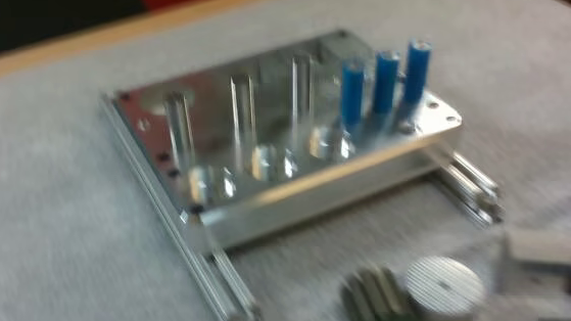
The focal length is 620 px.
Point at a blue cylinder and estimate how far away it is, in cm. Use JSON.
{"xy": [420, 48], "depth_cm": 47.6}
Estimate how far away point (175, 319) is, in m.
0.432
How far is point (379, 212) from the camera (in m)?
0.500
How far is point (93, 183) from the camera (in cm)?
53.9
